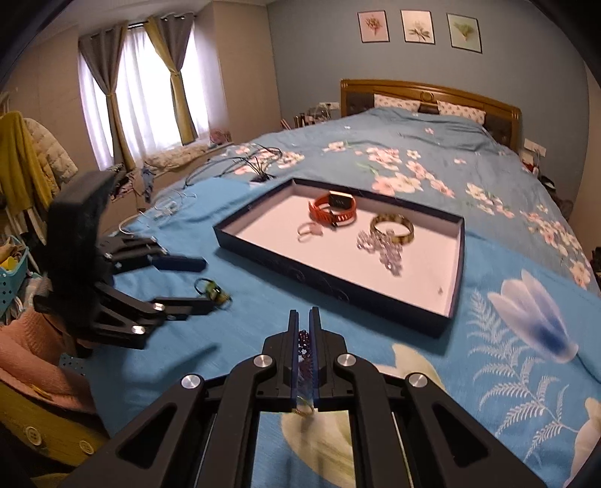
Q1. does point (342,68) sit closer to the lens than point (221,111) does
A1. yes

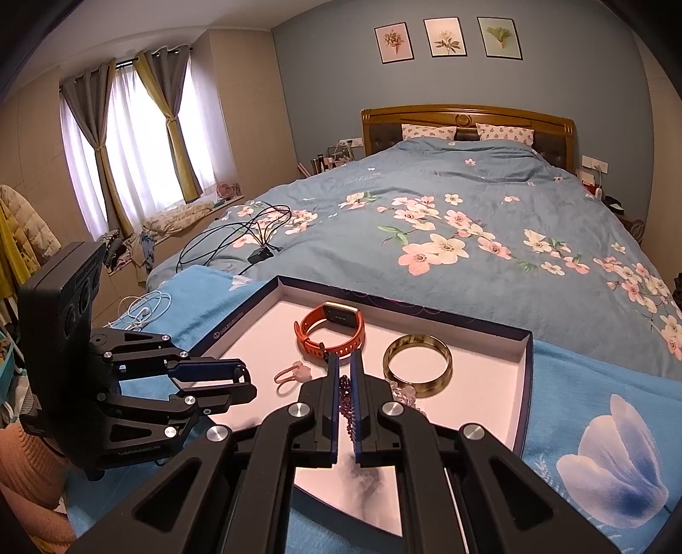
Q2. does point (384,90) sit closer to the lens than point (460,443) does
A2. no

